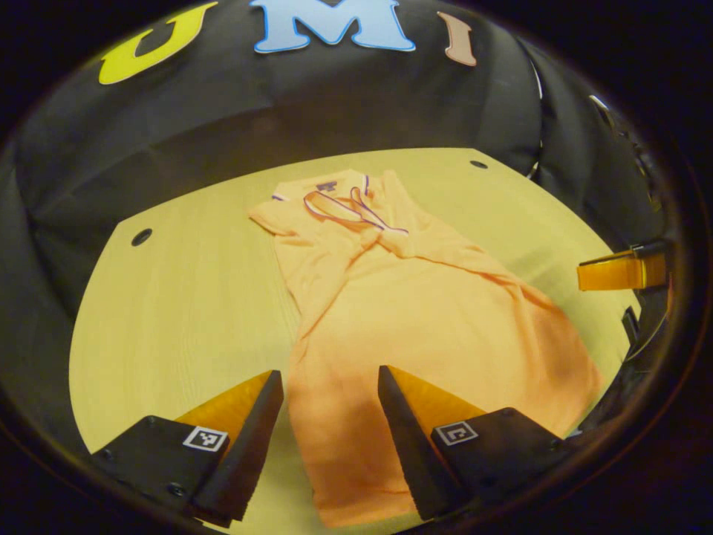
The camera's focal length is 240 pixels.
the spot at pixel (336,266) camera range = 0.279 m.
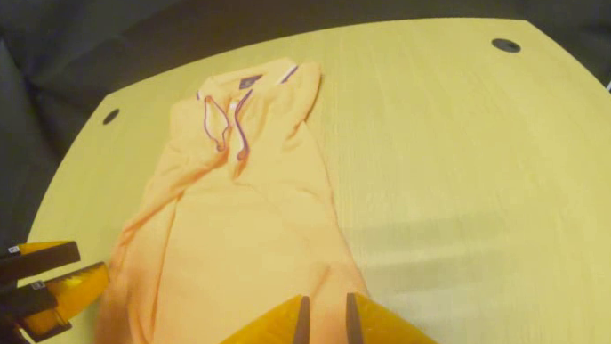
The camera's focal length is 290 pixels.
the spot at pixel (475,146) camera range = 0.256 m.
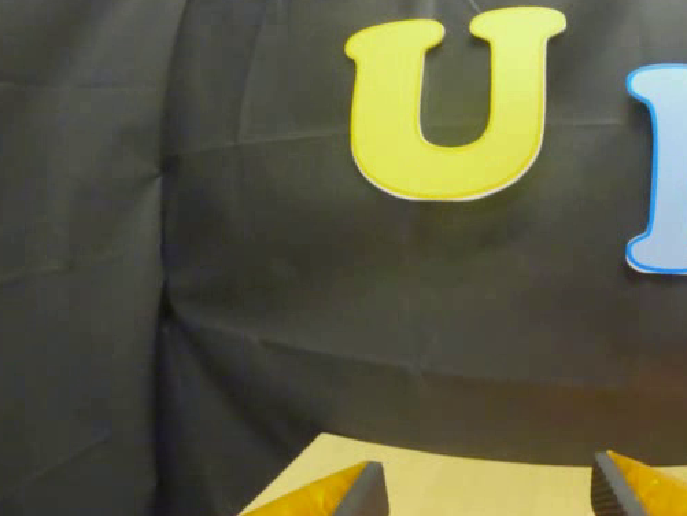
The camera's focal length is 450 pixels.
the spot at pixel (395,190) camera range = 0.644 m.
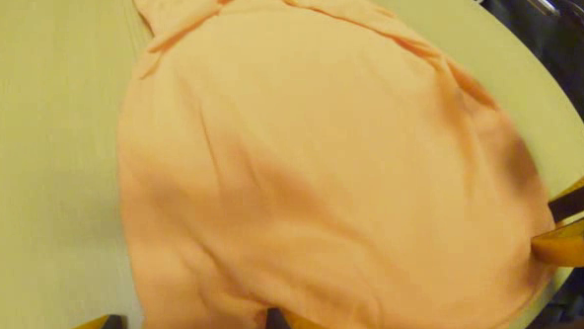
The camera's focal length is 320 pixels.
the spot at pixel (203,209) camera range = 0.155 m.
